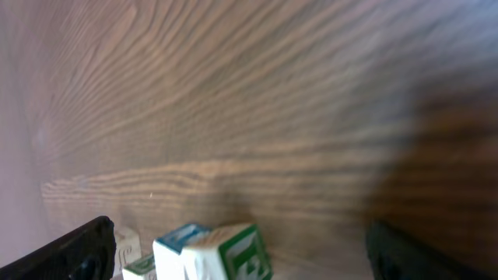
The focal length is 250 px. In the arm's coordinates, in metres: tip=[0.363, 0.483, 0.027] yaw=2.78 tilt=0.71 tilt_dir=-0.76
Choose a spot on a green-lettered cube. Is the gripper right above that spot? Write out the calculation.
Green-lettered cube: at (233, 253)
Going straight down, the gripper lands at: (290, 202)
Offset right in the image ≈ -0.020 m
Offset up in the image ≈ -0.025 m
Image right, in the arm's axes = (cos(yaw), sin(yaw)) = (cos(2.78), sin(2.78)) = (-0.935, 0.354)
Image up, in the arm's axes = (-sin(yaw), cos(yaw)) = (-0.354, -0.935)
Move = offset right × image right + offset up × image up = -0.020 × (-0.935, 0.354) + (-0.025) × (-0.354, -0.935) = (0.028, 0.016) m
Target = tip + move = (0.363, 0.483) + (0.028, 0.016) = (0.391, 0.499) m
Length of the move = √(0.028² + 0.016²) = 0.032 m
Lined up (within 0.02 m)? 0.032 ≥ 0.02, so no
